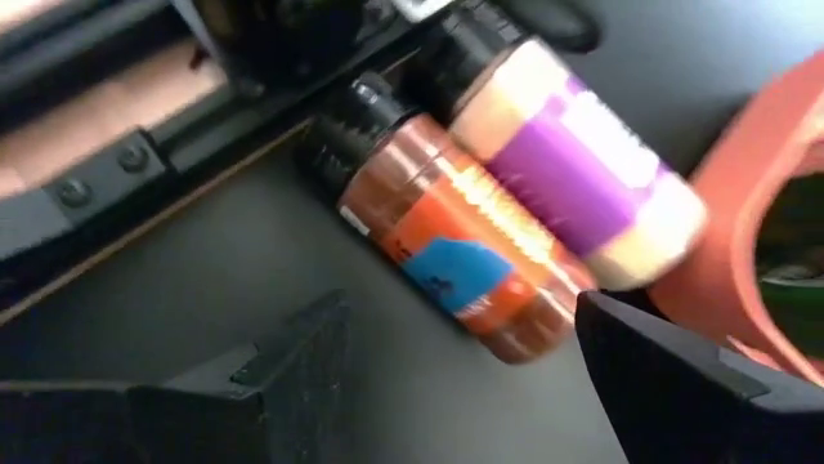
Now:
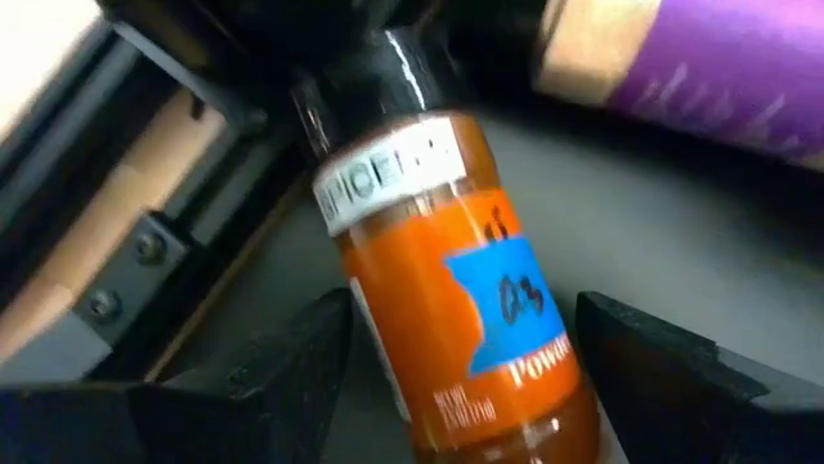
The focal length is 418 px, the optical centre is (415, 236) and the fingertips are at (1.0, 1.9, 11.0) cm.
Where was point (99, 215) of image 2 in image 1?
[74, 118]
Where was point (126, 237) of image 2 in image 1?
[113, 144]
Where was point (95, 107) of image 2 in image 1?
[103, 35]
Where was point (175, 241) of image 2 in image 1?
[157, 160]
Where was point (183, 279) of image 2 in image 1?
[155, 191]
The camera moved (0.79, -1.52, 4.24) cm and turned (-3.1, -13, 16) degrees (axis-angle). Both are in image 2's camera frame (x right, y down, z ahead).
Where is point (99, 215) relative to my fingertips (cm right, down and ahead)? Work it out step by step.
In image 1: (74, 118)
Lens distortion: small
With the camera's turn undone = (74, 118) rotated by (3.1, 13, -16) degrees = (188, 186)
Disparity in x = 188 - 99 = 89 px
Pixels from centre = 188 - 415 = -227 px
Depth = (focal length · move right - pixels from centre · move ahead) / disparity = (418 · 0.79 - (-227) · 4.24) / 89 = (330.22 - (-962.48)) / 89 = 1292.7 / 89 = 14.5 cm
Right of the camera = (x - centre x) · depth / focal length = (99 - 415) · 14.5 / 418 = -11.0 cm
Down from the camera = (y - centre y) · depth / focal length = (215 - 236) · 14.5 / 418 = -0.7 cm
Offset = (right, down, depth) - fingertips = (-11.0, -0.7, 14.5) - (1.0, 1.9, 11.0) = (-12.0, -2.6, 3.5) cm
Between the fingers? no
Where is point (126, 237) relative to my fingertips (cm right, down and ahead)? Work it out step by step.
In image 1: (113, 144)
Lens distortion: small
With the camera's turn undone = (113, 144) rotated by (3.1, 13, -16) degrees = (222, 198)
Disparity in x = 222 - 126 = 96 px
Pixels from centre = 222 - 415 = -193 px
Depth = (focal length · move right - pixels from centre · move ahead) / disparity = (418 · 0.79 - (-193) · 4.24) / 96 = (330.22 - (-818.32)) / 96 = 1148.54 / 96 = 12.0 cm
Right of the camera = (x - centre x) · depth / focal length = (126 - 415) · 12.0 / 418 = -8.3 cm
Down from the camera = (y - centre y) · depth / focal length = (237 - 236) · 12.0 / 418 = 0.0 cm
Offset = (right, down, depth) - fingertips = (-8.3, 0.0, 12.0) - (1.0, 1.9, 11.0) = (-9.3, -1.9, 1.0) cm
Between the fingers? no
